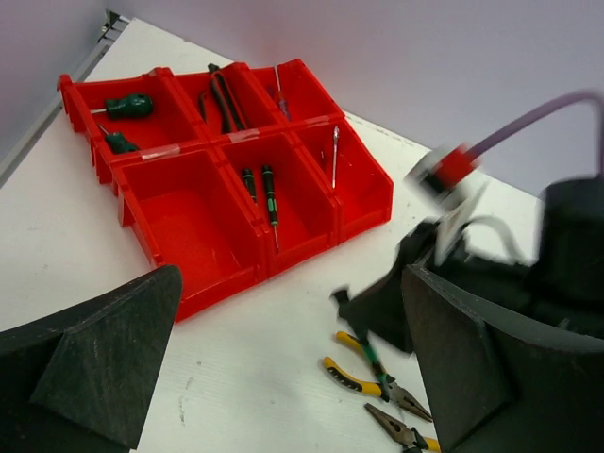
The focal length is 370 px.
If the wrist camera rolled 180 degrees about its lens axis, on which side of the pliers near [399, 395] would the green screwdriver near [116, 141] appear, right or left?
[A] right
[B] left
A
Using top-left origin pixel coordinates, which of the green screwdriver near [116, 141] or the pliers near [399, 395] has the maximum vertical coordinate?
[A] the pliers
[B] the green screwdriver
A
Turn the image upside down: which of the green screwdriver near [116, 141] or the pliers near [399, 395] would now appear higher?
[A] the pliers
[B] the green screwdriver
A
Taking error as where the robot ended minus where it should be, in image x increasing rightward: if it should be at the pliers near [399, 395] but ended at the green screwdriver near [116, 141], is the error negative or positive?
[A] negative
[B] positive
A
